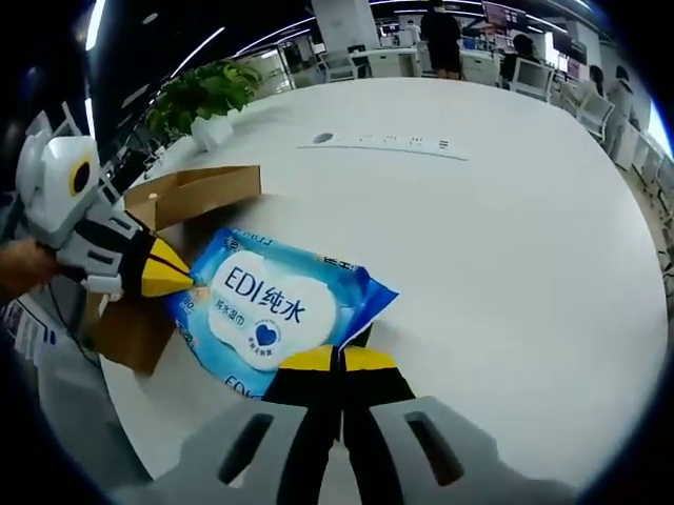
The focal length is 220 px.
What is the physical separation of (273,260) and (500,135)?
407 millimetres

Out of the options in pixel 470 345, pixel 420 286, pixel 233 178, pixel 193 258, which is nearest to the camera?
pixel 470 345

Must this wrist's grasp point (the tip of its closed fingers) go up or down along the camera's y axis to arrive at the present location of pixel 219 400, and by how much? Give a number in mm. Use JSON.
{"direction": "down", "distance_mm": 78}

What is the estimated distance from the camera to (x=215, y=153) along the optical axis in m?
0.541

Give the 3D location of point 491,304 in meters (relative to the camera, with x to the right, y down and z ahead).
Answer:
(0.119, 0.043, 0.138)

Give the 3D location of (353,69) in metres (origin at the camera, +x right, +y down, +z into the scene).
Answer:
(0.212, -2.426, 2.284)

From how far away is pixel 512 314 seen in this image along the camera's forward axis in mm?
127

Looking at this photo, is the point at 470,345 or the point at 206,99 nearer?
the point at 470,345

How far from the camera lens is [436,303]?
153 mm

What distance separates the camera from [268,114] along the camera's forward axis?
65.1cm

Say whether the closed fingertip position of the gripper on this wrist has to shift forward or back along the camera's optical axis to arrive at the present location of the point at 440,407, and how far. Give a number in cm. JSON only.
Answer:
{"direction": "back", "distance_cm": 7.6}

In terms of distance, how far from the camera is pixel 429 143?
287mm

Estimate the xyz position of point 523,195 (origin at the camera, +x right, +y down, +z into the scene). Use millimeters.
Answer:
(220, -63, 188)

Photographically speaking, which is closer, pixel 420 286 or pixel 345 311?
pixel 345 311

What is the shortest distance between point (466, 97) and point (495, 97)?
0.118 m

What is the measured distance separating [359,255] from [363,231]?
27 millimetres

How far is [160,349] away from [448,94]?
782 mm

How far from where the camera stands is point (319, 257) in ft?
0.492

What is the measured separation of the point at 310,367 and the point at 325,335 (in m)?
0.038

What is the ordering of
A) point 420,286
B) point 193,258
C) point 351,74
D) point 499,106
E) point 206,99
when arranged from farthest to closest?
point 351,74
point 206,99
point 499,106
point 193,258
point 420,286

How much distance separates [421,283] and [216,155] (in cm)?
61.9

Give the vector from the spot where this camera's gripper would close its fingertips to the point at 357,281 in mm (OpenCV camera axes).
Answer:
(1, -35, 6)

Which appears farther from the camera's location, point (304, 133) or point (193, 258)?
point (304, 133)

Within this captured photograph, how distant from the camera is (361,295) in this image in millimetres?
130

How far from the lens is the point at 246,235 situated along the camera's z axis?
18.2 centimetres

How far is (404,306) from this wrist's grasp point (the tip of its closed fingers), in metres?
0.052

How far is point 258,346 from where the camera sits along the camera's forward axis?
12.7 centimetres
